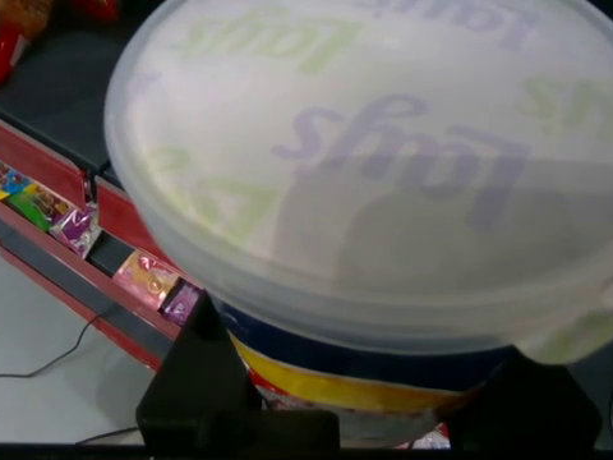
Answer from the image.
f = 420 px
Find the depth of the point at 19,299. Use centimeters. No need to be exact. 124
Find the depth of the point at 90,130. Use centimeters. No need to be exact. 37
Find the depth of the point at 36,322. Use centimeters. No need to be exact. 121
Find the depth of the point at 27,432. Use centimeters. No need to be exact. 110
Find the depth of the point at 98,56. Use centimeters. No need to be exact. 43
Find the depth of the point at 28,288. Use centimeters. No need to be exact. 125
